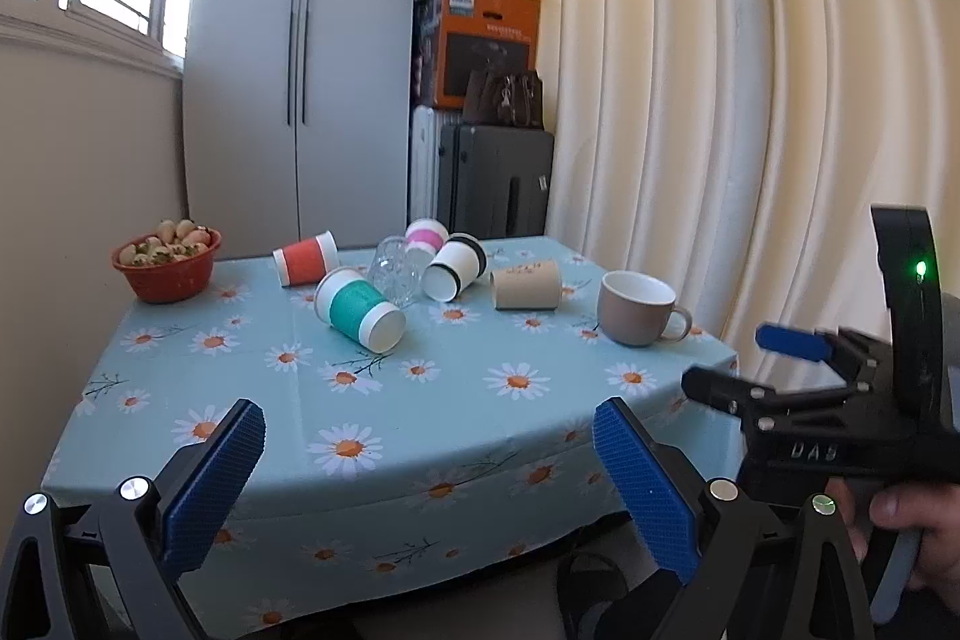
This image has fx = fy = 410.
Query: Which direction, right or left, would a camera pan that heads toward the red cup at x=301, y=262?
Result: left
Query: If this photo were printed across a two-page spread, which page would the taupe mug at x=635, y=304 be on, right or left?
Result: right
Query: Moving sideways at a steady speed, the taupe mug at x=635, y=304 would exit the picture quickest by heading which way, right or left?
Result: right
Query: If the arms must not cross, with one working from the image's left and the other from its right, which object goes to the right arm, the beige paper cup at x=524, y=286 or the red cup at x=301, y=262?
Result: the beige paper cup
